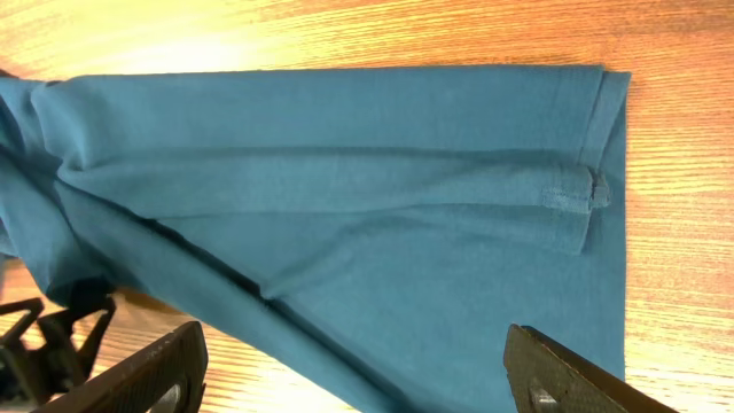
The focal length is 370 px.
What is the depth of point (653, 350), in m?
0.250
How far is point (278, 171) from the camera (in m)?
0.317
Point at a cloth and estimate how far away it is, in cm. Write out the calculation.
Pixel: (379, 195)
Edge pixels: (314, 70), (314, 381)
Span in pixels = 381 - 70 = 311 px
Actual span ≈ 26.2 cm
Distance from the camera = focal length × actual span / span in pixels = 370 × 26.2 / 311 = 31.2 cm
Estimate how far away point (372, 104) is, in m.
0.291
